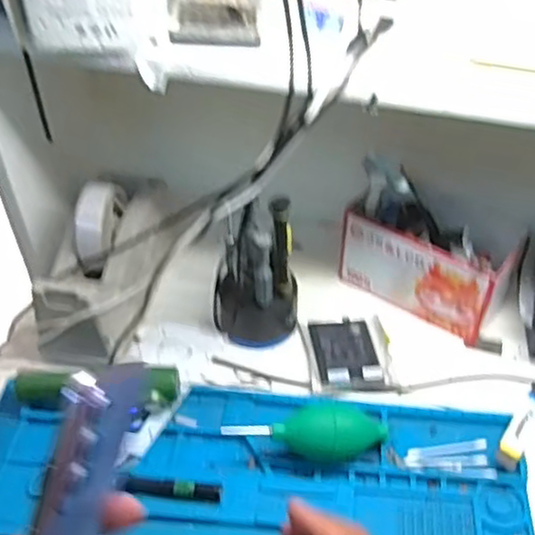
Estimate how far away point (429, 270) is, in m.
0.666
